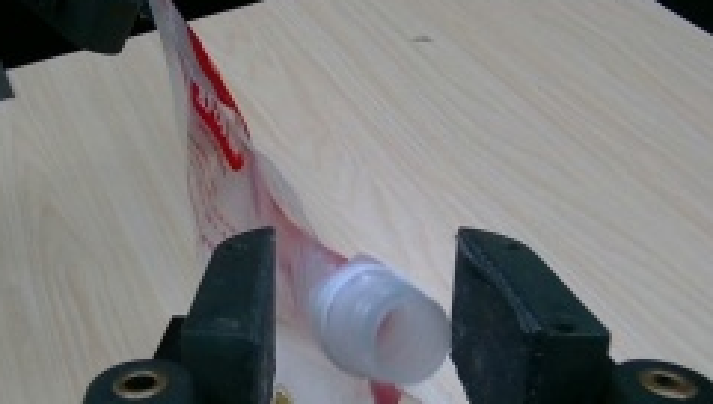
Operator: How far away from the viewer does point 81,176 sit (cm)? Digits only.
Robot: 39.8
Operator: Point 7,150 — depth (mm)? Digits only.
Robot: 411
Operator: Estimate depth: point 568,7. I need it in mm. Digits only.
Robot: 571
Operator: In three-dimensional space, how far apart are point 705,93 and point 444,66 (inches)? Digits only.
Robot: 7.6
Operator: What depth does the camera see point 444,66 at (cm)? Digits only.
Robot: 50.1
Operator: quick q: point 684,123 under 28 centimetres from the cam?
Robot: No.
